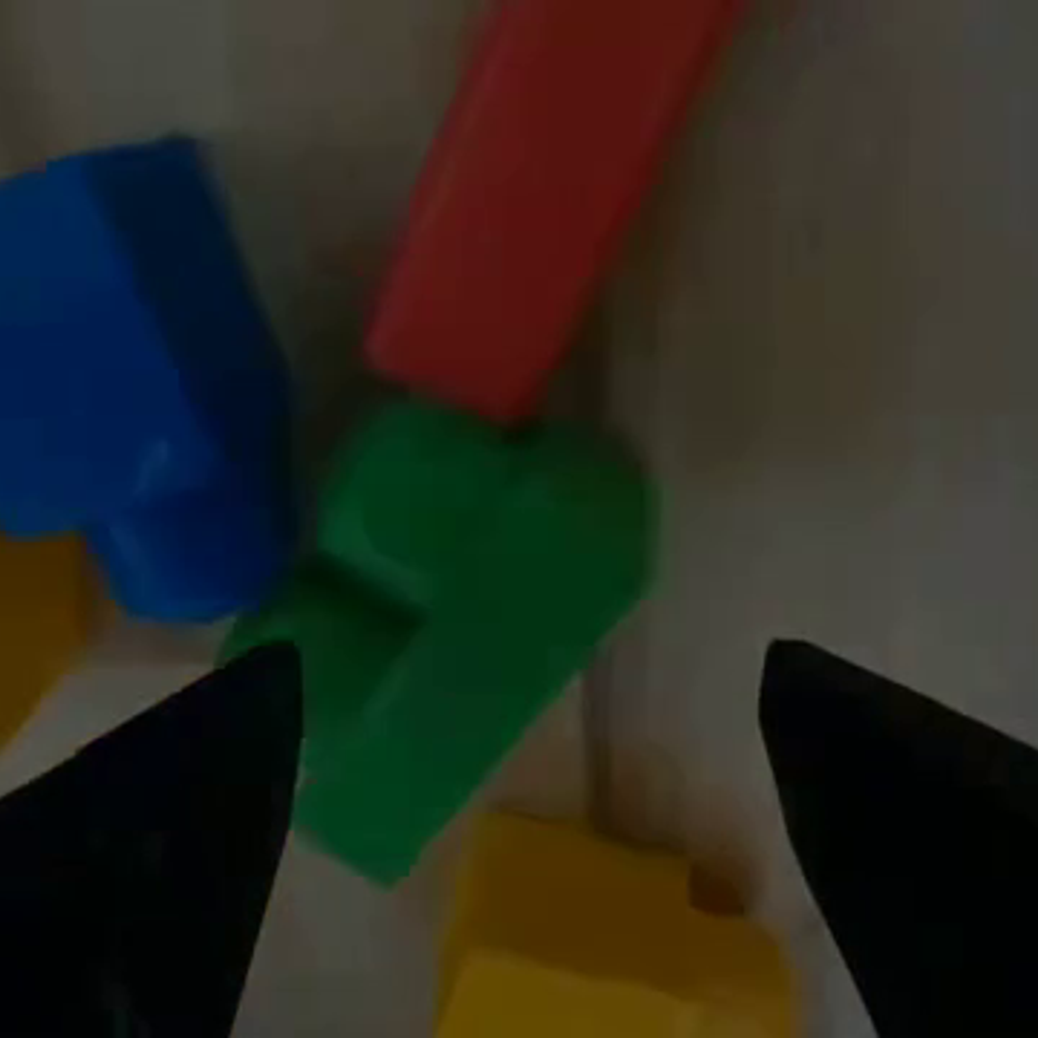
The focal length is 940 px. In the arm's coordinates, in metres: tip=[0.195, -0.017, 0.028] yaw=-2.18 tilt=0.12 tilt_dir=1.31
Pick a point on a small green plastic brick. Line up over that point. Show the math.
Small green plastic brick: pixel (471, 586)
Where the gripper would land: (553, 629)
Offset right in the image ≈ -0.010 m
Offset up in the image ≈ 0.006 m
Image right, in the arm's axes = (cos(yaw), sin(yaw)) = (cos(-2.18), sin(-2.18)) = (-0.572, -0.820)
Image up, in the arm's axes = (-sin(yaw), cos(yaw)) = (0.820, -0.572)
Move = offset right · image right + offset up · image up = -0.010 · (-0.572, -0.820) + 0.006 · (0.820, -0.572) = (0.011, 0.005) m
New position = tip + move = (0.195, -0.017) + (0.011, 0.005) = (0.206, -0.012) m
Distance to move = √(0.011² + 0.005²) = 0.012 m
Lined up before moving (within 0.02 m)? 0.012 < 0.02, so yes
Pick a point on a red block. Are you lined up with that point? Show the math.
Red block: pixel (586, 70)
Where the gripper would land: (553, 629)
Offset right in the image ≈ 0.002 m
Offset up in the image ≈ 0.067 m
Image right, in the arm's axes = (cos(yaw), sin(yaw)) = (cos(-2.18), sin(-2.18)) = (-0.572, -0.820)
Image up, in the arm's axes = (-sin(yaw), cos(yaw)) = (0.820, -0.572)
Move = offset right · image right + offset up · image up = 0.002 · (-0.572, -0.820) + 0.067 · (0.820, -0.572) = (0.054, -0.040) m
New position = tip + move = (0.195, -0.017) + (0.054, -0.040) = (0.249, -0.057) m
Distance to move = √(0.054² + (-0.040)²) = 0.067 m
Lined up (within 0.02 m)? 0.067 ≥ 0.02, so no
